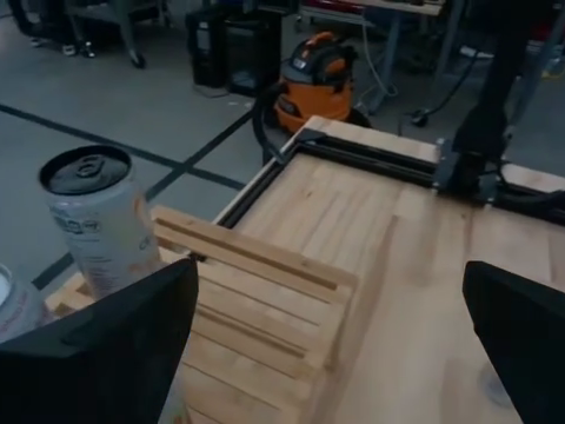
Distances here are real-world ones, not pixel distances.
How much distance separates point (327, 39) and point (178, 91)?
4.533 feet

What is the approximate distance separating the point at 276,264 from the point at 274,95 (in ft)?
7.333

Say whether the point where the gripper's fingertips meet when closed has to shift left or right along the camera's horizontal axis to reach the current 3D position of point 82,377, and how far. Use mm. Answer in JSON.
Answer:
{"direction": "left", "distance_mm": 48}

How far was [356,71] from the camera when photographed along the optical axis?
11.092 feet

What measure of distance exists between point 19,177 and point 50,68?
1.629 m

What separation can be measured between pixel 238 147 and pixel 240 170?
24.9 cm

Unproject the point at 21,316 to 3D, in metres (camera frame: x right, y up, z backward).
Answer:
(-0.146, -0.058, -0.220)

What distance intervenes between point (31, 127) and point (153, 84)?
0.971m

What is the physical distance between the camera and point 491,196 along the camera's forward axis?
0.722 metres

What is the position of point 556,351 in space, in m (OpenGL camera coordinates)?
(0.054, -0.028, -0.071)

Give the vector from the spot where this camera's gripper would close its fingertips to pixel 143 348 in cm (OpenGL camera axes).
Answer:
(-4.5, -0.7, 3.2)

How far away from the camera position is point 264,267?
15.45 inches

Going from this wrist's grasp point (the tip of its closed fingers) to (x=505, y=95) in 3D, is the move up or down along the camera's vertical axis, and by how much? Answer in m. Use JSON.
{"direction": "up", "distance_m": 0.210}

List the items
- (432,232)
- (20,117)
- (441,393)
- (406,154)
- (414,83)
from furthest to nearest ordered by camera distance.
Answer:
(414,83)
(20,117)
(406,154)
(432,232)
(441,393)

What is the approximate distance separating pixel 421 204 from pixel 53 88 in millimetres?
3273

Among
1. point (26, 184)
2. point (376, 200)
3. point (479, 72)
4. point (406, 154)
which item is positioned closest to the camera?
point (376, 200)

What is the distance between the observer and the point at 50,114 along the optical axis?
2780mm

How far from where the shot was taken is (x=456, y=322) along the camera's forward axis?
0.535 metres

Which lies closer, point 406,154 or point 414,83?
point 406,154

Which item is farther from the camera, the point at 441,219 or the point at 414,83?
the point at 414,83

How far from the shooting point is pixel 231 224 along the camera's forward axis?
68.4 centimetres

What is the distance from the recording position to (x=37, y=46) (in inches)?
148.85

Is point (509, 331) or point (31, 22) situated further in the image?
point (31, 22)

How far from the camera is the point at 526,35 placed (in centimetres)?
52.9

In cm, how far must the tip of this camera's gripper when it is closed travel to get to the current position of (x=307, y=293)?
26.7

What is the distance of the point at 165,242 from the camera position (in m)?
0.425

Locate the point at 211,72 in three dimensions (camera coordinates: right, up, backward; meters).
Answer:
(-0.559, 1.105, -3.062)
